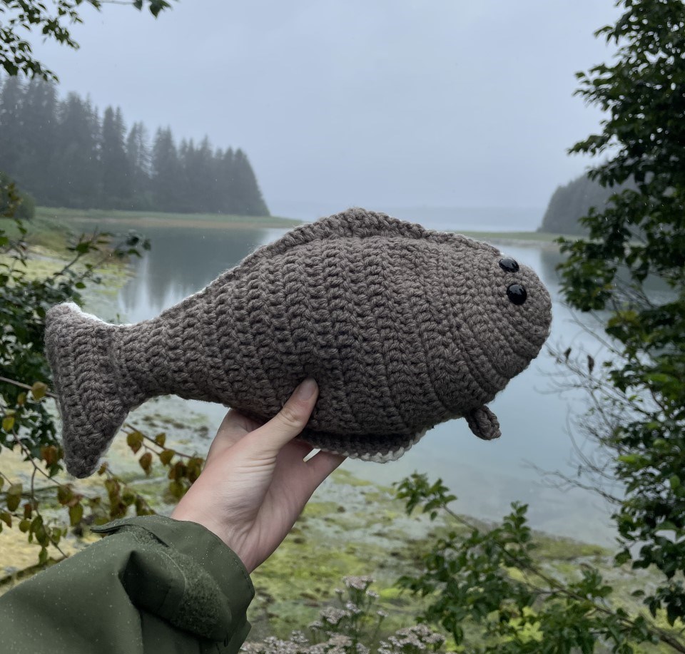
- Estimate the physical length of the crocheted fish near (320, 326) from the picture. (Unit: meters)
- I'd guess 0.350 m.
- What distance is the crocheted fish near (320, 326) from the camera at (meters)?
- 0.705 m from the camera.
